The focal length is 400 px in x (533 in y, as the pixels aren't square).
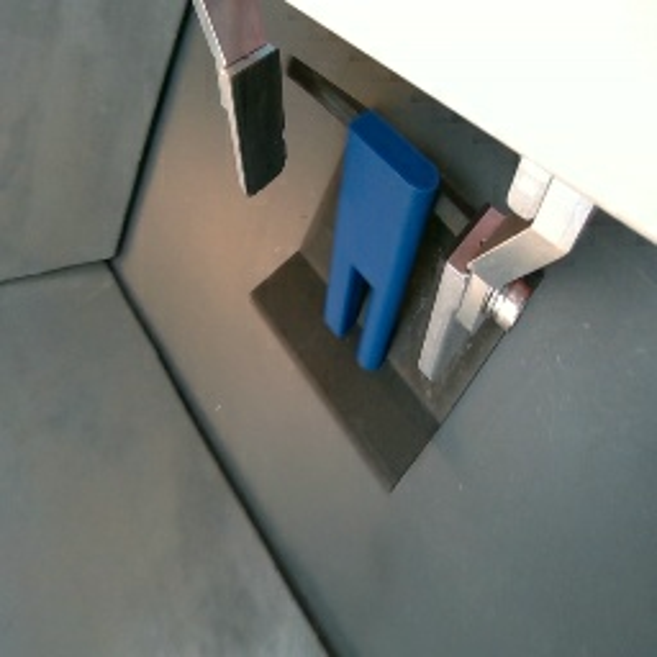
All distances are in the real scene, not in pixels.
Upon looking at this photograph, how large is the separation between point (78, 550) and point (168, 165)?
0.237 meters

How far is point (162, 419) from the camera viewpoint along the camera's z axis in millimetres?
331

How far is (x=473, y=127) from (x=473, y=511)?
154 millimetres

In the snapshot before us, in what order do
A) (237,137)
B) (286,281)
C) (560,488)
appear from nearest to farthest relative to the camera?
(237,137)
(560,488)
(286,281)

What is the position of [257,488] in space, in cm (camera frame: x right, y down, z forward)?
(-4.8, 9.3, 30.7)

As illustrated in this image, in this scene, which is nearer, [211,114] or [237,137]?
[237,137]

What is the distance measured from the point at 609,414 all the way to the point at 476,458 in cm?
6.3

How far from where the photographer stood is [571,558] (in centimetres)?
19.4

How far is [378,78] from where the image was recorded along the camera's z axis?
0.228 metres

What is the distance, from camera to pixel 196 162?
1.037 ft

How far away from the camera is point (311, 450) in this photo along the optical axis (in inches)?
10.85

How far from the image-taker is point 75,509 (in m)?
0.308

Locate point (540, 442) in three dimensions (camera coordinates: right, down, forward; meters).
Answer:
(0.109, 0.043, 0.197)

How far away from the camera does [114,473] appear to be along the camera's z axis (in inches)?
12.44

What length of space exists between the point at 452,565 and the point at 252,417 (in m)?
0.157

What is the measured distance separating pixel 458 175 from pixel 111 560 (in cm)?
30.7

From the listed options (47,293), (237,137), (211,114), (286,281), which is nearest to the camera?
(237,137)

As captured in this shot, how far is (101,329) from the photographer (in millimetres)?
364

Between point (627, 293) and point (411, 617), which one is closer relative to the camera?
point (627, 293)

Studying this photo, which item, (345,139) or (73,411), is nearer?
(345,139)

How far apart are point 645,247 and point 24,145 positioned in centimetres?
43.0

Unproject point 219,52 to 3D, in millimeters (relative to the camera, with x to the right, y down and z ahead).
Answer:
(-34, -70, 134)

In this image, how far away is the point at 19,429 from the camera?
0.332 meters
